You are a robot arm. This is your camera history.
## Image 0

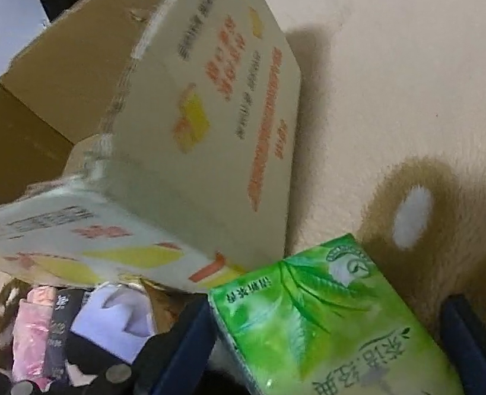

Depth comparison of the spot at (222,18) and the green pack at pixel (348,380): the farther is the spot at (222,18).
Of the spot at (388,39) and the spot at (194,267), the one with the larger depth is the spot at (388,39).
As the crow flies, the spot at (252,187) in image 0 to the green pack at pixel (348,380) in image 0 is 8.5 centimetres.
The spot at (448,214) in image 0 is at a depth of 13.9 centimetres.
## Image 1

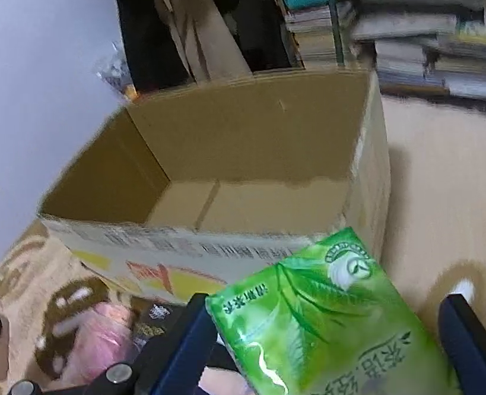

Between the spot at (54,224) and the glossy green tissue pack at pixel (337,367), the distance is 23.8 centimetres.
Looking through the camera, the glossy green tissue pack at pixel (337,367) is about 8.6 centimetres away.
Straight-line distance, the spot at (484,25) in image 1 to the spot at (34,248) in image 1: 112.0 centimetres.
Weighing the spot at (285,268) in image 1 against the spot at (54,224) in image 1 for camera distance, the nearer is the spot at (285,268) in image 1.
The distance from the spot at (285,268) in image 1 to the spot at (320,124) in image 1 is 19.4 centimetres.
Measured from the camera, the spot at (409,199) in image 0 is 15.3 centimetres away.
